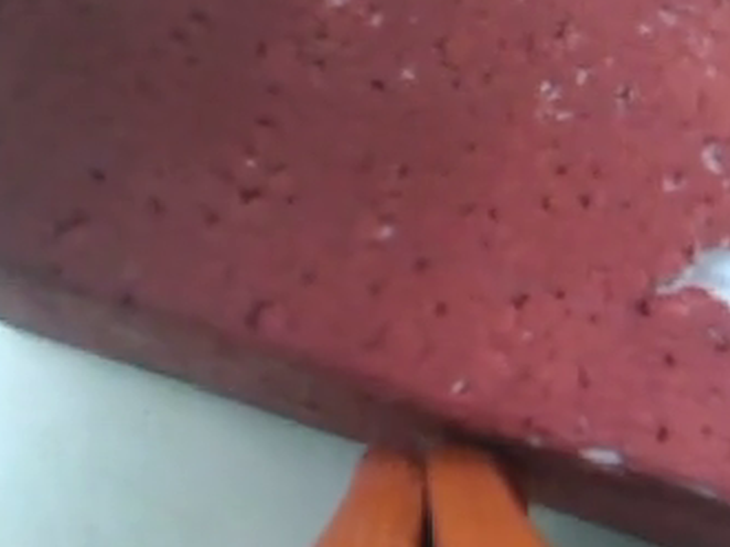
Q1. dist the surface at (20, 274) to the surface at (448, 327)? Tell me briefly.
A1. Looks like 4.5 cm.

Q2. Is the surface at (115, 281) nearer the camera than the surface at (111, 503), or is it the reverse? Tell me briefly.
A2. The surface at (115, 281).

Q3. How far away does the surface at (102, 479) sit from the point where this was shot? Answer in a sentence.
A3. That's 16.7 cm.

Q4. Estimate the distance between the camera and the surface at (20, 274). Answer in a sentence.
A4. I'd estimate 11.5 cm.

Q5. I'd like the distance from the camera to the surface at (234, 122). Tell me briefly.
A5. 11.6 cm.

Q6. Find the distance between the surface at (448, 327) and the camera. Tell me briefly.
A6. 10.9 cm.

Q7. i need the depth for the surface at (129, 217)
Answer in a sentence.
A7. It's roughly 11.5 cm from the lens.

